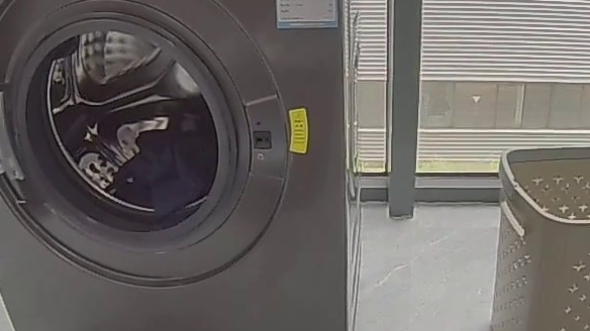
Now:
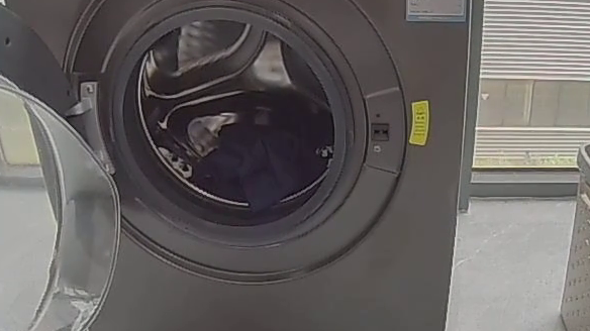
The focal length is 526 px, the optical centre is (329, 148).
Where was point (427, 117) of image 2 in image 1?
[306, 125]
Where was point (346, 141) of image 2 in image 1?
[230, 149]
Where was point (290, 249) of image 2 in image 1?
[188, 255]
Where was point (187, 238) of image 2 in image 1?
[93, 243]
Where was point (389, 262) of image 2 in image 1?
[284, 270]
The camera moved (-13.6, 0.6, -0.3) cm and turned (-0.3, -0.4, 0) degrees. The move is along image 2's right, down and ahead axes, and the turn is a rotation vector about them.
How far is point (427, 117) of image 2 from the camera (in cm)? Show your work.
Match in image 1: (306, 125)
Lens distortion: small
Without the rotation = (306, 125) rotated by (0.3, 0.4, 0) degrees = (310, 122)
Parallax in x = 310 - 427 = -117 px
Pixels from centre = 310 - 329 = -19 px
Depth = (focal length * move right - pixels from centre * move ahead) / parallax = (526 * (-13.6) - (-19) * (-0.3)) / (-117) = (-7153.6 - 5.7) / (-117) = -7159.3 / (-117) = 61.2 cm
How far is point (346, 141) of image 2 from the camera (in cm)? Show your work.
Match in image 1: (230, 149)
Lens distortion: small
Without the rotation = (230, 149) rotated by (0.3, 0.4, 0) degrees = (234, 146)
Parallax in x = 234 - 346 = -112 px
Pixels from centre = 234 - 329 = -95 px
Depth = (focal length * move right - pixels from centre * move ahead) / parallax = (526 * (-13.6) - (-95) * (-0.3)) / (-112) = (-7153.6 - 28.5) / (-112) = -7182.1 / (-112) = 64.1 cm
